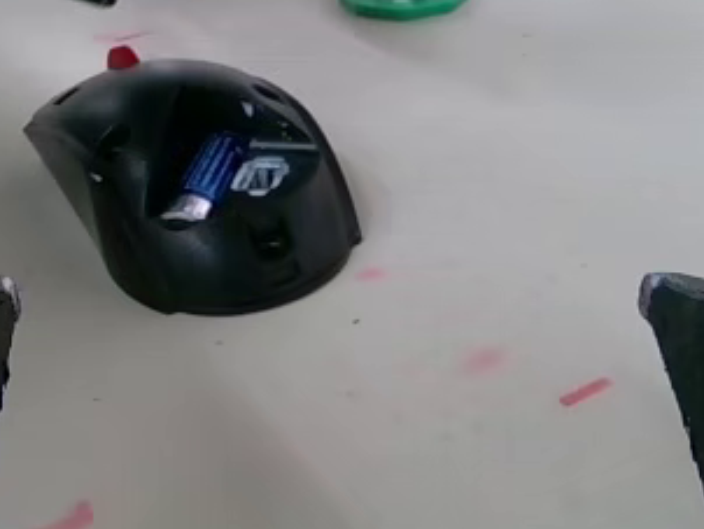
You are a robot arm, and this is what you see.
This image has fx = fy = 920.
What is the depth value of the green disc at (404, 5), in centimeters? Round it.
Around 33cm
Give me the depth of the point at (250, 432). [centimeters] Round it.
Around 17cm
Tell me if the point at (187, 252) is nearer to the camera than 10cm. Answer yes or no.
No
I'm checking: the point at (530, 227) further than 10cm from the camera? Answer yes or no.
Yes
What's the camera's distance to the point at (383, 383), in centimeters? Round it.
Around 18cm
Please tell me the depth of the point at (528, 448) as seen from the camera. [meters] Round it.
Around 0.16m
